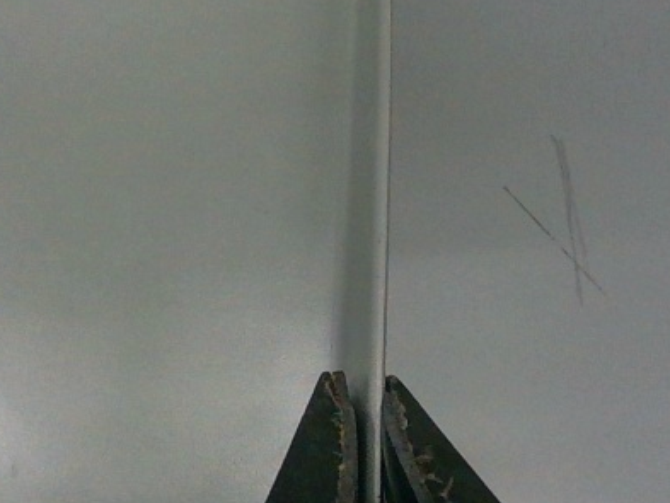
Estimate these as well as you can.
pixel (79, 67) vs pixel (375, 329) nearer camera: pixel (375, 329)
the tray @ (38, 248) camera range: 13.2 cm
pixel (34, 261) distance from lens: 13.1 cm
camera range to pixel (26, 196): 13.8 cm
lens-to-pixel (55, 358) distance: 12.1 cm
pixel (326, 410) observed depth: 8.9 cm
